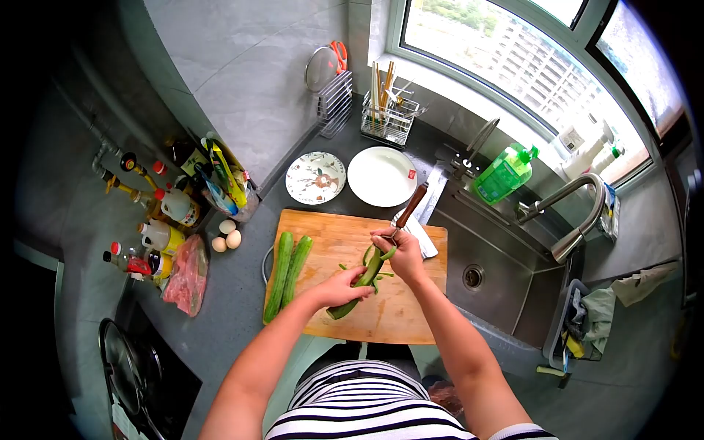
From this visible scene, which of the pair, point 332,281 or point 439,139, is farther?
point 439,139

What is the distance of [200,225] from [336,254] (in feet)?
1.45

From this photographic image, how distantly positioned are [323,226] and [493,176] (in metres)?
0.52

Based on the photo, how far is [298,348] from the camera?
119.3 cm

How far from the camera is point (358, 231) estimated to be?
61.6 centimetres

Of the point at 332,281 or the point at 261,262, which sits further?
the point at 261,262

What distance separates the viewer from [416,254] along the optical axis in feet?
1.39

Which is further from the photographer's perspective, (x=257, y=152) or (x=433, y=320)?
(x=257, y=152)

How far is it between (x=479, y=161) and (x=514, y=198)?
215mm

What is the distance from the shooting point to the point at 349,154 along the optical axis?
0.74 metres

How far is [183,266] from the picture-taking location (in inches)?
20.76

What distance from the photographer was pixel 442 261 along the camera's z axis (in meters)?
0.59

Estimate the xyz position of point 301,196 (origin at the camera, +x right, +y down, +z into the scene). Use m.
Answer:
(-0.170, -0.092, 0.639)

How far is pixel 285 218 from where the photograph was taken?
2.010 ft

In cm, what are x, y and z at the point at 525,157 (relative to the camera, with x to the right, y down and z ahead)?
(43.3, -18.4, 45.2)

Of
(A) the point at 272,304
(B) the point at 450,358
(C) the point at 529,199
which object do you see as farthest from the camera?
(C) the point at 529,199

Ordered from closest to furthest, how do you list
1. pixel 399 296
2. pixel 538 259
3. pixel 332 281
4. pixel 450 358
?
pixel 450 358 < pixel 332 281 < pixel 399 296 < pixel 538 259

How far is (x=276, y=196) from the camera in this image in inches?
25.76

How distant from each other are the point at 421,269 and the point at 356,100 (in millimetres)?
640

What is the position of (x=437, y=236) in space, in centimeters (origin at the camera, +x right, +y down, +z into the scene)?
(21.6, 2.4, 60.6)

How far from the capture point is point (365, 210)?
67.7cm

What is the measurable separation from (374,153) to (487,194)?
389mm

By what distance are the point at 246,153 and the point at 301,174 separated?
205mm
